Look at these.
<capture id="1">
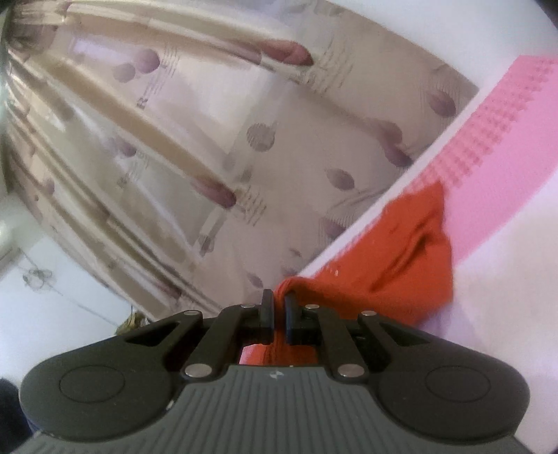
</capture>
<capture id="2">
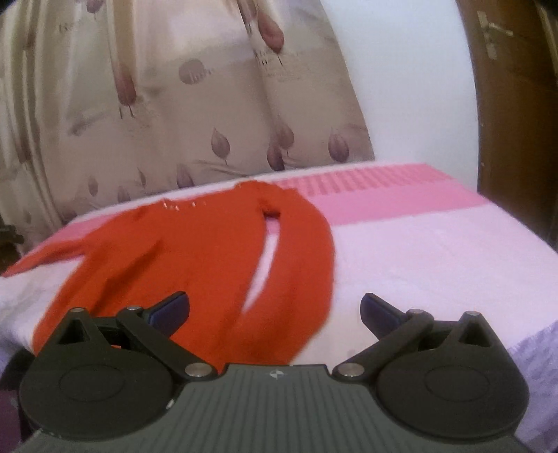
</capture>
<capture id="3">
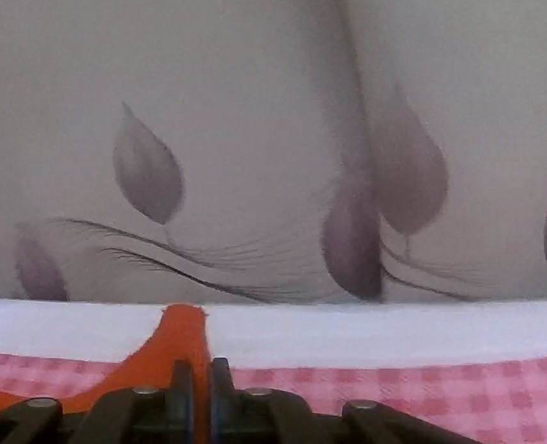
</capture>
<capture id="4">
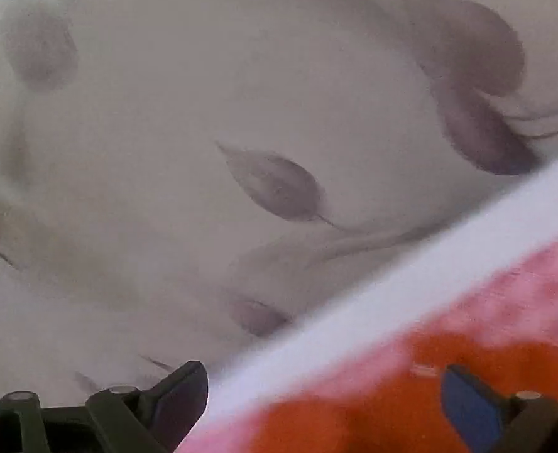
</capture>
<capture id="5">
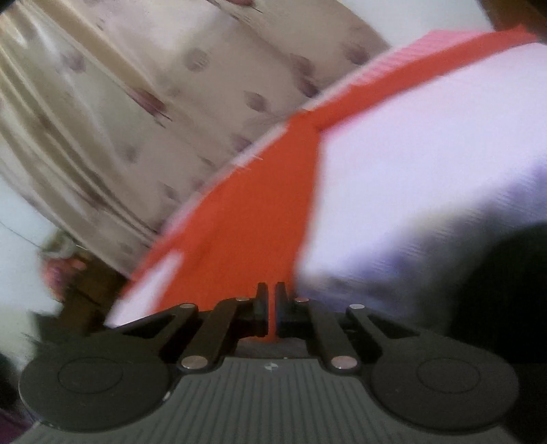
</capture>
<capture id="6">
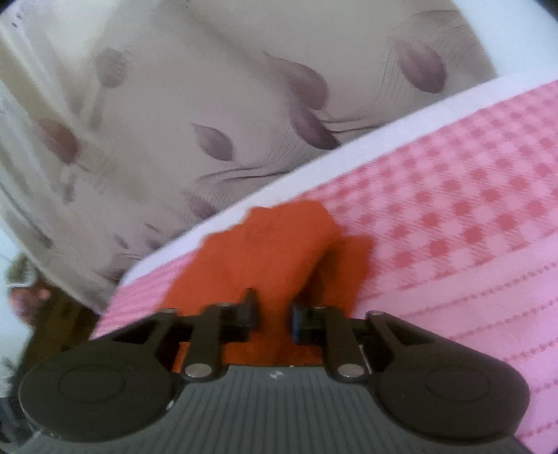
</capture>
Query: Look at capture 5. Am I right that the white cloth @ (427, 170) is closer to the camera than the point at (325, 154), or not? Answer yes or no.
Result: yes
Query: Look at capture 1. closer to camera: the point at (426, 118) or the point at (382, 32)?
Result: the point at (382, 32)
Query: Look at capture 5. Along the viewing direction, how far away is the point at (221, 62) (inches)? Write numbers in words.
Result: twenty-four inches
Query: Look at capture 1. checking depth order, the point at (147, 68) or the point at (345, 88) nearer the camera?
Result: the point at (345, 88)
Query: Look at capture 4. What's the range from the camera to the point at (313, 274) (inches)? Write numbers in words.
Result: sixteen inches
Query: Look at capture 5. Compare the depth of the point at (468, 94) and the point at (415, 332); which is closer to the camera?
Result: the point at (415, 332)
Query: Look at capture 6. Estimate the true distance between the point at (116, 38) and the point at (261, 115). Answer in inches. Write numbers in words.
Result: eleven inches
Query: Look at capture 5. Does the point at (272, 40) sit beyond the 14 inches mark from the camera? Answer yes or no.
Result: yes
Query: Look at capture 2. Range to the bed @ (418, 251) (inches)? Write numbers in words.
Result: eleven inches
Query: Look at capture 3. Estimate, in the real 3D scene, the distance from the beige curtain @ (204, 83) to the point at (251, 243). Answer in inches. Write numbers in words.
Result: five inches
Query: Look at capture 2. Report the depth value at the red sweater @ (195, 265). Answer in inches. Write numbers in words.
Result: twelve inches
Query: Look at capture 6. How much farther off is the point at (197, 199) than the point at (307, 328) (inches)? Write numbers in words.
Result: fifteen inches
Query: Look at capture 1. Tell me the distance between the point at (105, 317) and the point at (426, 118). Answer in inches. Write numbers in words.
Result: seventy-seven inches
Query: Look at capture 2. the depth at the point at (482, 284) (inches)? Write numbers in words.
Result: eight inches
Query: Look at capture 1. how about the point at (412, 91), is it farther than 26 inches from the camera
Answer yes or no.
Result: no
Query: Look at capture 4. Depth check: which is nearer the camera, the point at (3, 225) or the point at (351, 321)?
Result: the point at (351, 321)
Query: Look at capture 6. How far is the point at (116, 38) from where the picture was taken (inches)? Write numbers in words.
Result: ten inches
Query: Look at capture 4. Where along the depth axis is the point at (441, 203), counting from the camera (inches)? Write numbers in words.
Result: thirteen inches
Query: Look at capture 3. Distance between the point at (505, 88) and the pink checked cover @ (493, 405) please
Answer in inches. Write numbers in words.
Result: seven inches
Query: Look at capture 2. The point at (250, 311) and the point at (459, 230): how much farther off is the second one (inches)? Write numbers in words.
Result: two inches
